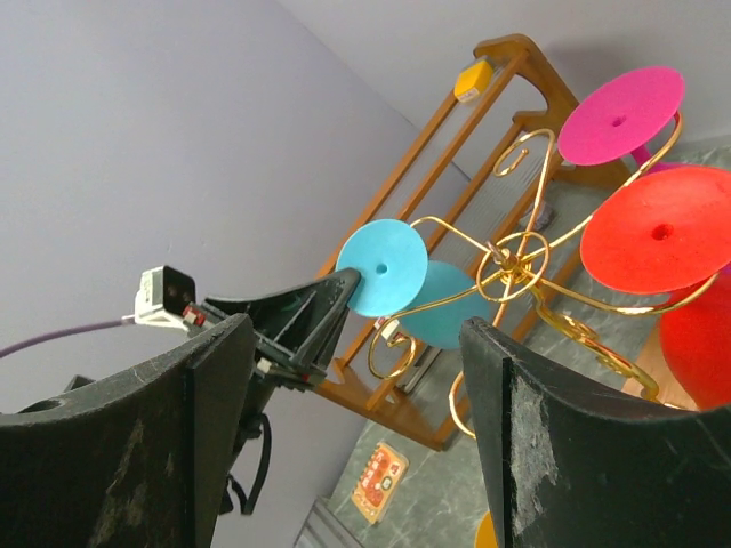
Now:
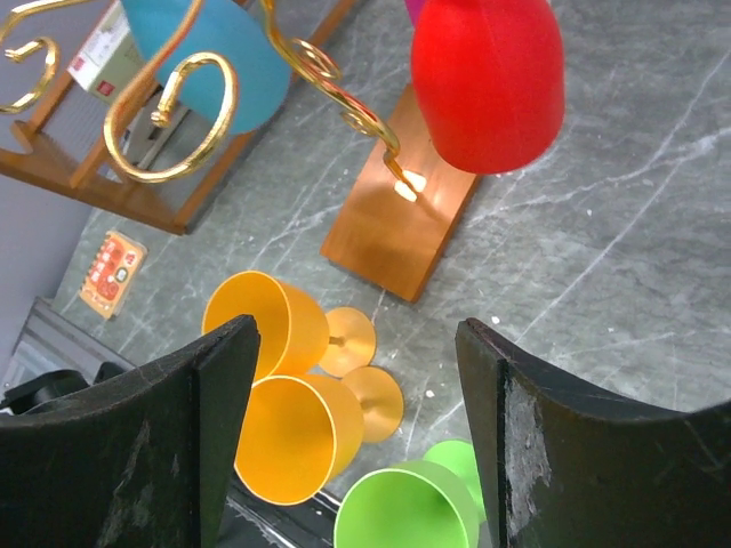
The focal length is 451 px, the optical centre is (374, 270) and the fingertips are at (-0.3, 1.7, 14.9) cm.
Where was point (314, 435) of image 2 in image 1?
out of view
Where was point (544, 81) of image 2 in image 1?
out of view
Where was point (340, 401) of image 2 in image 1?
out of view
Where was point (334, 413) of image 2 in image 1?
out of view
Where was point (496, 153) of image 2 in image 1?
out of view
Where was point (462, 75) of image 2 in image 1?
[704, 352]
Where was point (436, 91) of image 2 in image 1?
[686, 361]
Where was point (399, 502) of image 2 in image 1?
out of view
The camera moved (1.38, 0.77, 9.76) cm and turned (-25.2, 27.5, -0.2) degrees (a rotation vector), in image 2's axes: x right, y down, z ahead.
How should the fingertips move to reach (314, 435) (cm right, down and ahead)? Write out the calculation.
In image 1: out of view, so can't triangulate
Depth ≈ 36.9 cm
Right of the camera = (x - centre x) × depth / focal length = (314 - 374) × 36.9 / 451 = -4.9 cm
Down from the camera = (y - centre y) × depth / focal length = (435 - 270) × 36.9 / 451 = 13.5 cm
From the fingertips = (right, down, depth) - fingertips = (-4.9, 13.5, 36.9) - (-0.3, 1.7, 14.9) = (-4.6, 11.8, 22.0) cm
Between the fingers? no
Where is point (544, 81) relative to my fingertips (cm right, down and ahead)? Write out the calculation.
In image 1: out of view, so can't triangulate
Depth ≈ 20.7 cm
Right of the camera ≈ 7.9 cm
Down from the camera ≈ -8.8 cm
From the fingertips = (right, down, depth) - fingertips = (7.9, -8.8, 20.7) - (-0.3, 1.7, 14.9) = (8.2, -10.5, 5.8) cm
Between the fingers? no
